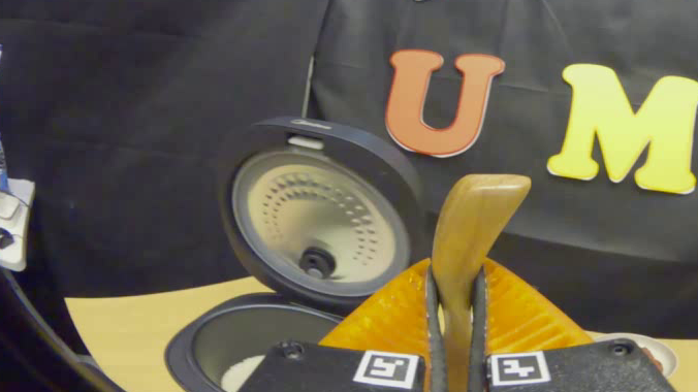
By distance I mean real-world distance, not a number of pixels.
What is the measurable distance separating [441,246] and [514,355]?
6.0cm

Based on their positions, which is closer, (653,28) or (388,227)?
(388,227)

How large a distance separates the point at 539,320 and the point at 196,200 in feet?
3.489

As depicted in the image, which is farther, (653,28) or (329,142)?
(653,28)

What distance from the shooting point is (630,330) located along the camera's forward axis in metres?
0.537

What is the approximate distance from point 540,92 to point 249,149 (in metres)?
0.677

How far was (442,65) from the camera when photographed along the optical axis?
0.780 metres

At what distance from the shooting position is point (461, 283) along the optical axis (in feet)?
0.397

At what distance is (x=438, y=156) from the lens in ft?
2.650

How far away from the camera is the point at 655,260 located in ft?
1.634

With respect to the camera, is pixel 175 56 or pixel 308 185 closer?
pixel 308 185

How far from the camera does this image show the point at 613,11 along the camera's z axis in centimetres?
48.6

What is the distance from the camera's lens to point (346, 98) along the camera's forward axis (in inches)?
37.61

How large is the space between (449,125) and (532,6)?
431 millimetres

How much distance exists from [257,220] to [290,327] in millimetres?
155

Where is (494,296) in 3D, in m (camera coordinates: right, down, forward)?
(0.048, 0.044, 0.107)

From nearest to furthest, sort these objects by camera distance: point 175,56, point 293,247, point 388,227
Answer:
point 388,227 < point 293,247 < point 175,56

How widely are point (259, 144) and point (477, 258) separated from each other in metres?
0.221

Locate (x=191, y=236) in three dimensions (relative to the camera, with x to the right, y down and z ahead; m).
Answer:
(-0.533, 0.174, 1.009)

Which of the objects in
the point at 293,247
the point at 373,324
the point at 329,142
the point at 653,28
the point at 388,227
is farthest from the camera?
the point at 653,28

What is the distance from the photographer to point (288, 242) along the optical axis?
1.192 feet

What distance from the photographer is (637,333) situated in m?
0.524

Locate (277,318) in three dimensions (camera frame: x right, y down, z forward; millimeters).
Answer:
(-98, 172, 382)
